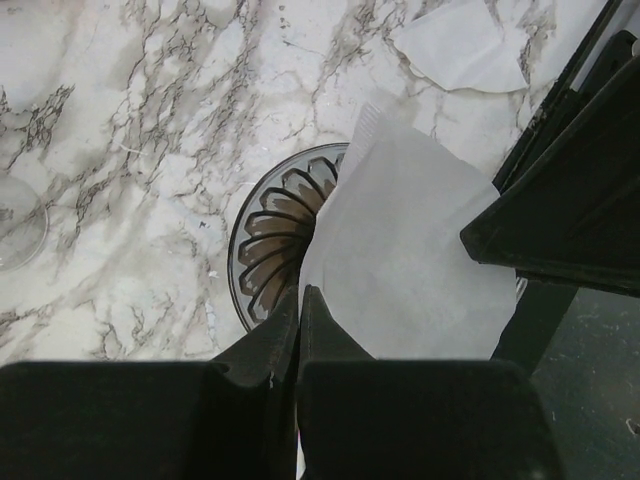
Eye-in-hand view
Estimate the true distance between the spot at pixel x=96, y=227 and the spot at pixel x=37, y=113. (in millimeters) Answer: 114 millimeters.
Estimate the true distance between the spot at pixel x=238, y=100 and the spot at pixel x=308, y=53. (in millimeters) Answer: 84 millimeters.
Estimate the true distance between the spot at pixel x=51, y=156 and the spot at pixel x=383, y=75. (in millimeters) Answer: 320 millimeters.
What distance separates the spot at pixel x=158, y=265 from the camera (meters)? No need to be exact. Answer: 0.36 meters.
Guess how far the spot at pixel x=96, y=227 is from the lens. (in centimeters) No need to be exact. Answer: 35 centimeters.
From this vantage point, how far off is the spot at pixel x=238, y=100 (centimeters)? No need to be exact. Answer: 37 centimeters.
